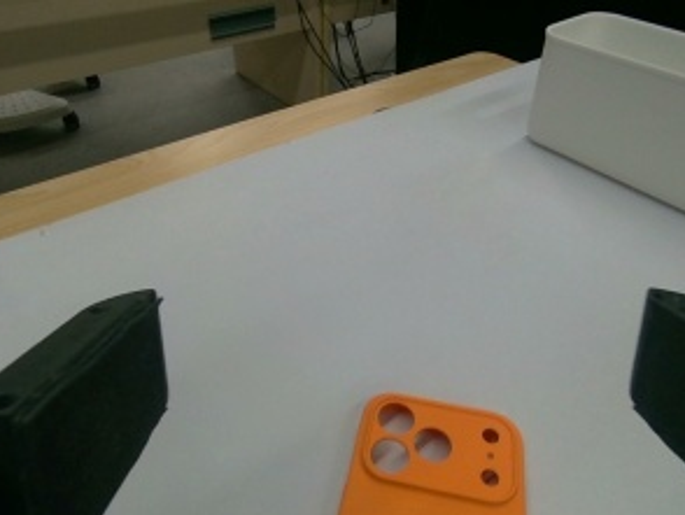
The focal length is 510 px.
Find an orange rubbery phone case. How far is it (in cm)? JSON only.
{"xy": [432, 495], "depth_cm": 21.1}
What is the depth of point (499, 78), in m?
0.57
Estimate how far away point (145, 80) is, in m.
1.99
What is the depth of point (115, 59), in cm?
128.4
